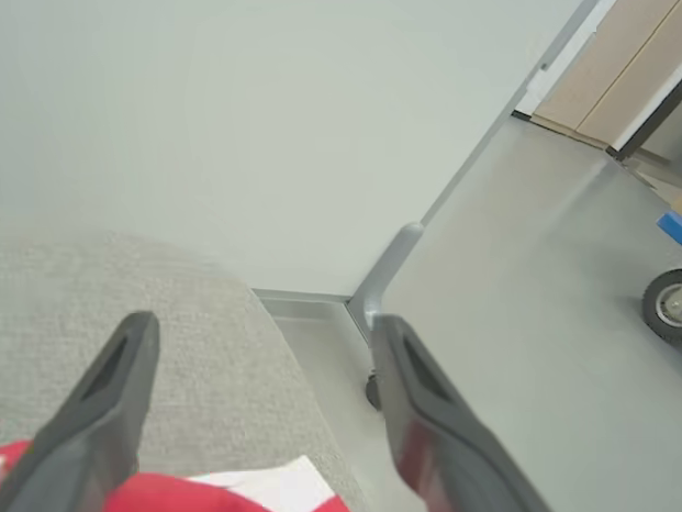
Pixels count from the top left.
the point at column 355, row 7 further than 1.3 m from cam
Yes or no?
No.
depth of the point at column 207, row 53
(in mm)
Around 514 mm.
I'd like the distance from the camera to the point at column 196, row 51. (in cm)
Around 50.7 cm.
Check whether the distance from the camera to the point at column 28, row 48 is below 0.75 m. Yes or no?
Yes.
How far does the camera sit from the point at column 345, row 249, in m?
Around 0.788 m.
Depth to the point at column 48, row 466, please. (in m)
Around 0.066 m.
